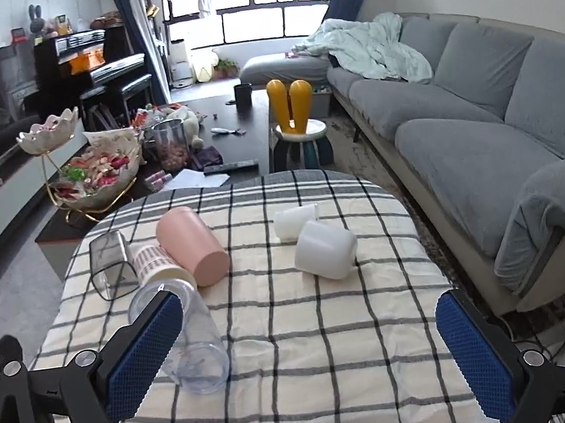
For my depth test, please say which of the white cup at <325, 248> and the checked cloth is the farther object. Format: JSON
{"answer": "white cup"}

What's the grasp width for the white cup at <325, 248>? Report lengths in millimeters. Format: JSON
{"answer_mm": 69}

